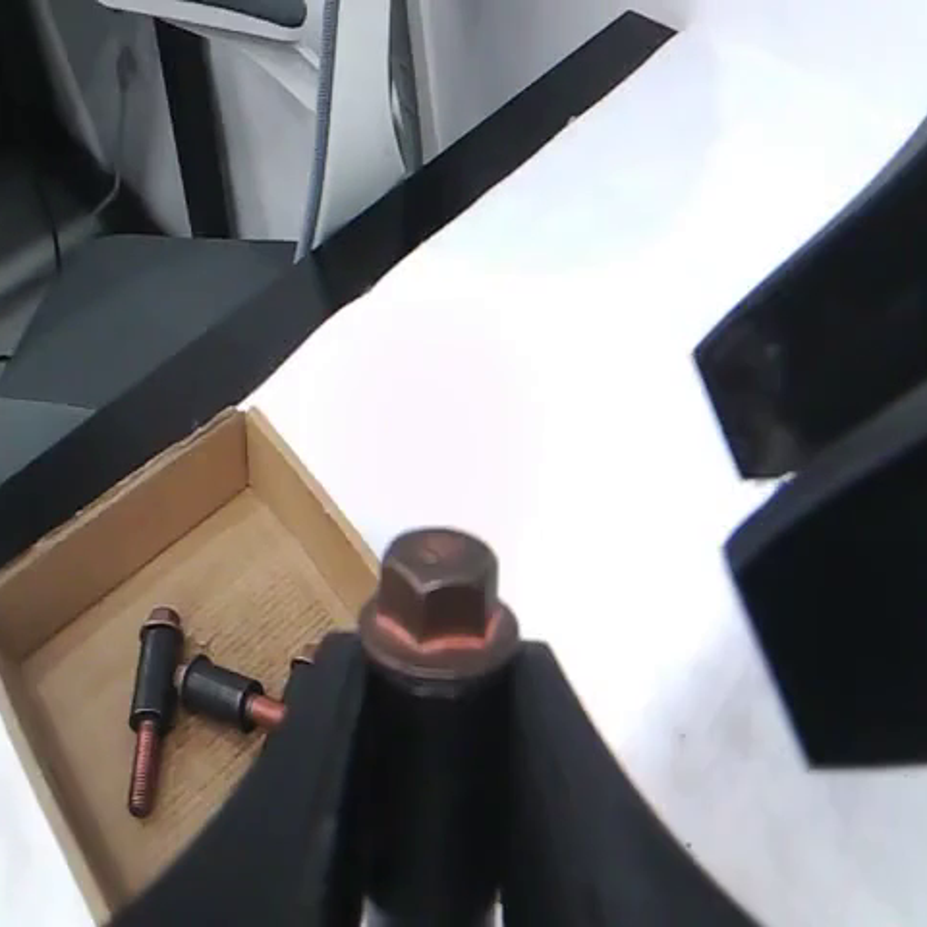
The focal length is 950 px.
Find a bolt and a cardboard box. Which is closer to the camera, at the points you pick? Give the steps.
Bolt: at (155, 696), depth ≈ 34.7 cm
Cardboard box: at (219, 532), depth ≈ 40.2 cm
Comparison: 34.7 < 40.2
Closer: bolt
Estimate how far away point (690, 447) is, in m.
0.45
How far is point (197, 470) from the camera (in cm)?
39.0
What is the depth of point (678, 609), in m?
0.39
